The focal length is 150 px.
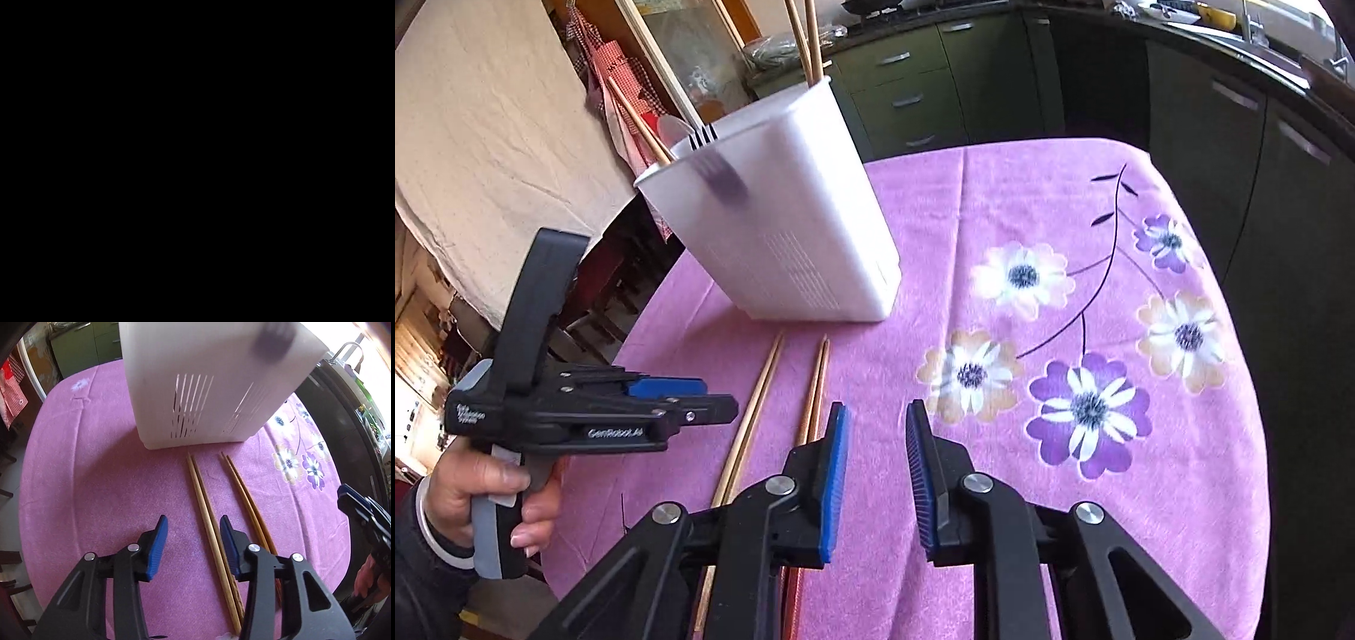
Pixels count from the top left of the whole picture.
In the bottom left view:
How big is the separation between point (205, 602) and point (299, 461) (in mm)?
238

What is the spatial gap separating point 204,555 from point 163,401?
0.454ft

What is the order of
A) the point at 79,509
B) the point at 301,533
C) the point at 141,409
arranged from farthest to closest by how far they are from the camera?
the point at 301,533
the point at 79,509
the point at 141,409

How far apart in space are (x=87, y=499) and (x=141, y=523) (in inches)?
2.58

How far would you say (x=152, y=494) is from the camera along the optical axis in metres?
0.144

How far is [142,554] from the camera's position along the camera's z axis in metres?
0.076

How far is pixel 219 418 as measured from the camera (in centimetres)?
12.4

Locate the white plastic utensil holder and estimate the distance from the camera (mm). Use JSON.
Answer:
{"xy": [208, 385], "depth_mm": 84}

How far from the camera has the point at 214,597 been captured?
0.398ft

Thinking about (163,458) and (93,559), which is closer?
(93,559)

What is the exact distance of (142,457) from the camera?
154 mm

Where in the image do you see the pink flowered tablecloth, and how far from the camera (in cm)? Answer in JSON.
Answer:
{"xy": [98, 468], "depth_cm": 14.1}

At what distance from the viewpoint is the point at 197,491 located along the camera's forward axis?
0.150 meters

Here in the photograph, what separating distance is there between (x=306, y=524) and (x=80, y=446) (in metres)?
0.321

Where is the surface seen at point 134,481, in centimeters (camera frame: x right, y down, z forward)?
(-6.1, -0.1, 14.5)

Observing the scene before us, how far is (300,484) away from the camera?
18.4cm

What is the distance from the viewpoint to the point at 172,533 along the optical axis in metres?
0.136

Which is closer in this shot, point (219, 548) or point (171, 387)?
point (171, 387)

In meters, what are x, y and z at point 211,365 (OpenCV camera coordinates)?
(0.010, -0.068, 0.068)
